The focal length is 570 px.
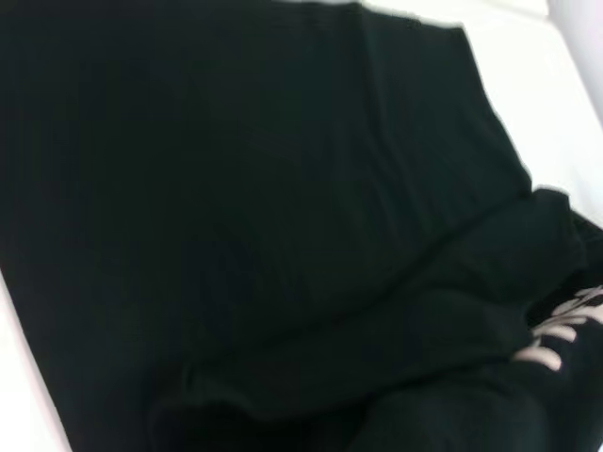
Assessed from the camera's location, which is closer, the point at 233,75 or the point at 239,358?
the point at 239,358

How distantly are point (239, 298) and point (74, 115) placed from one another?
128mm

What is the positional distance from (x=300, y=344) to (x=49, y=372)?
0.441 feet

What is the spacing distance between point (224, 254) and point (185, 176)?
0.049 m

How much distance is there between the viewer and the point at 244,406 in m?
0.287

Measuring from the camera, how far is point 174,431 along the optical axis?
0.266 metres

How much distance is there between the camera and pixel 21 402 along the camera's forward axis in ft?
0.769

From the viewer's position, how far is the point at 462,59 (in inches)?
23.97

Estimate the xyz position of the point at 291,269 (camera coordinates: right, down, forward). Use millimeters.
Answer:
(-2, 25, 353)

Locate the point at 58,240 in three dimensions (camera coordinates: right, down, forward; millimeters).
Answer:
(-107, 5, 263)

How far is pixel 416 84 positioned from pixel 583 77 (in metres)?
0.479

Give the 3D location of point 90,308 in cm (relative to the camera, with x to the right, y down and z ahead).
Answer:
(-9.2, 3.6, 26.2)

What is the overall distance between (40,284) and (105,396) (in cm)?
5.6

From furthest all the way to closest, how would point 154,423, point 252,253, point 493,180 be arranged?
point 493,180
point 252,253
point 154,423

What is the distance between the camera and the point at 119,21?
0.332m

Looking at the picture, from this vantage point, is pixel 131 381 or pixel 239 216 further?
pixel 239 216

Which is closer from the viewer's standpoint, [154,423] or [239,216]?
[154,423]

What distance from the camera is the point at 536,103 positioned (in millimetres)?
731

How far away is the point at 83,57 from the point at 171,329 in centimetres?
15.1

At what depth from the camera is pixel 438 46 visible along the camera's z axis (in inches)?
23.06

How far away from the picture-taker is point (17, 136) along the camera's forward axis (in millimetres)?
267

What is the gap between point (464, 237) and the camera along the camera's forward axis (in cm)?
47.5

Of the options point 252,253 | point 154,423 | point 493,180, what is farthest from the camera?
point 493,180
